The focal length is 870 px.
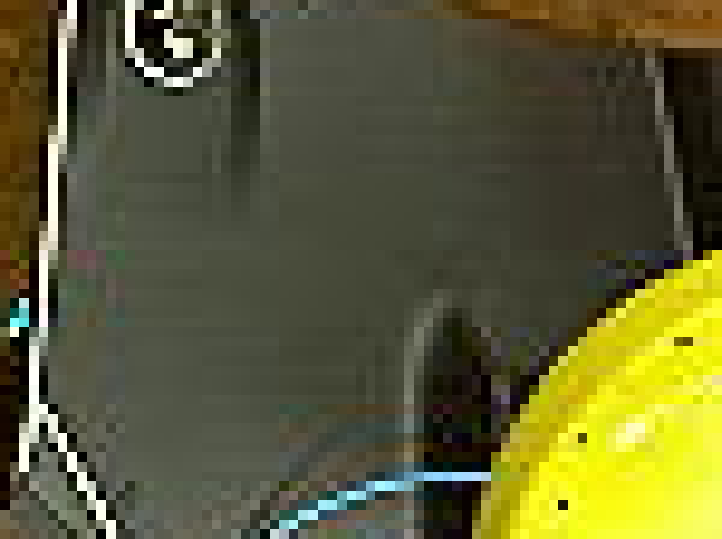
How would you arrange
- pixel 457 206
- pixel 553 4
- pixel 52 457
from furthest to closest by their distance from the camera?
1. pixel 553 4
2. pixel 457 206
3. pixel 52 457

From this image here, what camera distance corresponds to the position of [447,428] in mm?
454

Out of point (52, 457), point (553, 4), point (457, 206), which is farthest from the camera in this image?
point (553, 4)

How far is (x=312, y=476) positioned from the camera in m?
0.42

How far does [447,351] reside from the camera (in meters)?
0.46

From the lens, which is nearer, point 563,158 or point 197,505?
point 197,505

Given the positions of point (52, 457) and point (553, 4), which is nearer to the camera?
point (52, 457)

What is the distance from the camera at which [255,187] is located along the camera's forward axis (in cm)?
45.2

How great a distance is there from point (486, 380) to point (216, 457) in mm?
145

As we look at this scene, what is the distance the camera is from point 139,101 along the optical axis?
0.44 meters

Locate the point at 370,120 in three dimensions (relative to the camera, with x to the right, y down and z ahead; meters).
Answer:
(0.005, -0.084, 0.486)

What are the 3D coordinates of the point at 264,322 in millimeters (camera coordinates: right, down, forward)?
(-48, 26, 434)

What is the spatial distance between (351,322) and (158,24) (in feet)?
0.60

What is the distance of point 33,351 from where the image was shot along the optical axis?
39.4 centimetres

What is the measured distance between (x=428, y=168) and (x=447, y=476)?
0.17 meters

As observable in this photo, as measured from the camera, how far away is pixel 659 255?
599 millimetres

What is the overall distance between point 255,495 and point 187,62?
0.22 m

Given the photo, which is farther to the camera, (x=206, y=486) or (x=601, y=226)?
(x=601, y=226)

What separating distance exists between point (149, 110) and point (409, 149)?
0.478ft

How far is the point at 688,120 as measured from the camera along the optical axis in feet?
2.08

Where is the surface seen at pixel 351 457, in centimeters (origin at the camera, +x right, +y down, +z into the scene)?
(-0.5, 9.2, 43.2)

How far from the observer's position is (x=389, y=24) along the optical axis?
0.50 meters

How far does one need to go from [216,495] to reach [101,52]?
0.23 meters
